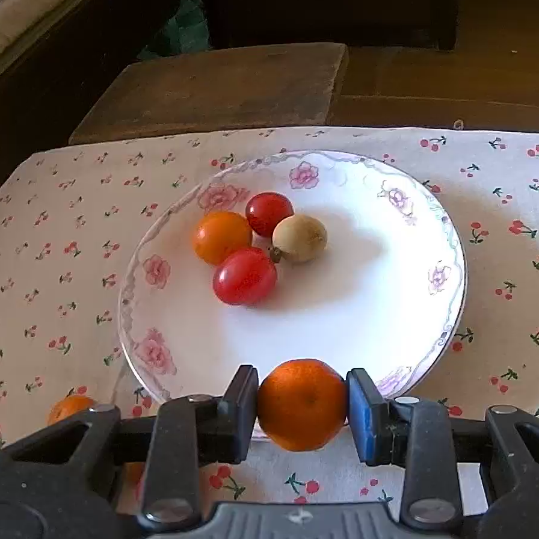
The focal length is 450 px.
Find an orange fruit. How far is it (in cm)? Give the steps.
Position in the image: (303, 397)
Edge pixels: (302, 359), (302, 450)
Size in the image = 450 - 359 = 91 px
Actual size ~ 2.8 cm
Depth = focal length * actual size / size in the image = 450 * 2.8 / 91 = 13.8 cm
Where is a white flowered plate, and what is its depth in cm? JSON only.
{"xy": [377, 305], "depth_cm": 23.9}
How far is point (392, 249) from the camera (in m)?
0.256
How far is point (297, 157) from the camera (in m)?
0.288
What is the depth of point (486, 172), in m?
0.292
